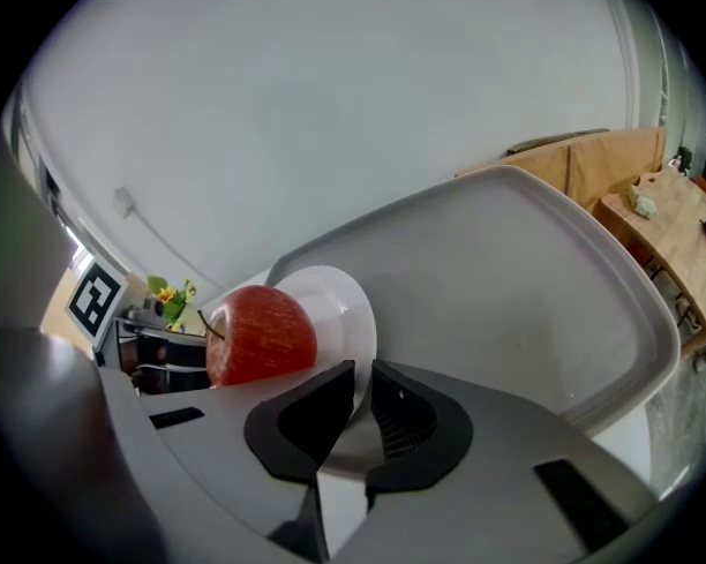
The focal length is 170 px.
(1) How far is the spot at (x=442, y=155) from where the picture was taken? Give it in inches. Just the number.
Solution: 12.5
(2) Taking depth into account, what's the distance between the spot at (x=448, y=311) and the spot at (x=215, y=233)? Give it in inches. Just the number.
Solution: 24.1
(3) What is the true 3D distance from the spot at (x=447, y=355) to the spot at (x=344, y=216)? Give it in inches. Just the number.
Solution: 16.1
(4) Where along the depth axis is the spot at (x=481, y=352), counting from the camera? Give it in inches. Just the number.
Solution: 3.8
(5) For my depth test, please say which of the spot at (x=215, y=233) and the spot at (x=448, y=311) is the farther object.
Solution: spot at (x=215, y=233)
(6) Could you estimate how far the spot at (x=344, y=216) is from the camera? Give it in inches. Just the number.
Solution: 17.2
(7) The spot at (x=481, y=352) and the spot at (x=411, y=314): distance? Give it in inches. Just the number.
Solution: 2.4
(8) depth check: the spot at (x=447, y=355) vs the spot at (x=411, y=314), which is farther
Solution: spot at (x=411, y=314)
